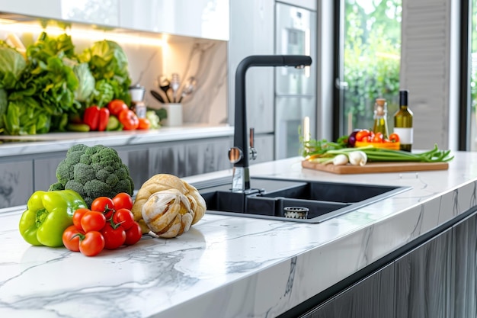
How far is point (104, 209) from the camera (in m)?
1.164
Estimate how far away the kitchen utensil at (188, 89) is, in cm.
498.0
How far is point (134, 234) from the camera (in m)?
1.203
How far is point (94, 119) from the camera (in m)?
4.105
